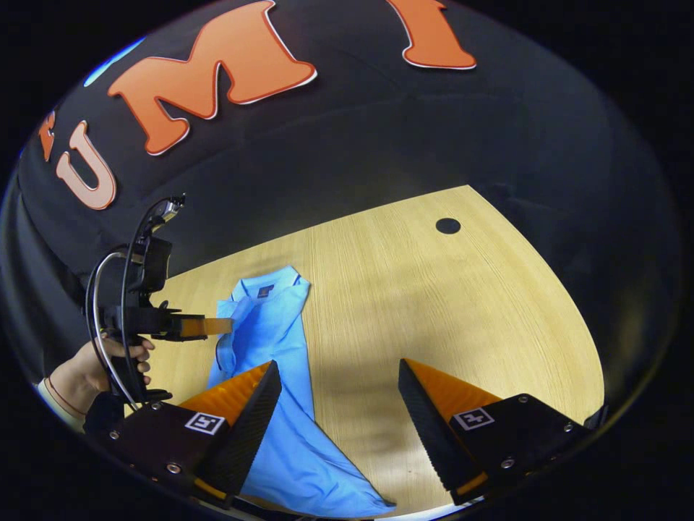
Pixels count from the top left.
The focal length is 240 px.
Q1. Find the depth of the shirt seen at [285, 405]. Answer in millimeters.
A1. That's 274 mm.

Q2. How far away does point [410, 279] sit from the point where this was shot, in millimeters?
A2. Point [410, 279] sits about 397 mm away.

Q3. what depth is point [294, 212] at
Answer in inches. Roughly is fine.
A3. Looks like 21 in.

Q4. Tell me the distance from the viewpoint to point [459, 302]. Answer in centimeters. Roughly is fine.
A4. Estimated at 33 cm.

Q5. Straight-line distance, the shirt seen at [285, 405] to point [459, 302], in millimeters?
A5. Around 322 mm.

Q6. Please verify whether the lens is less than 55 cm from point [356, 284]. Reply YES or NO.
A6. YES

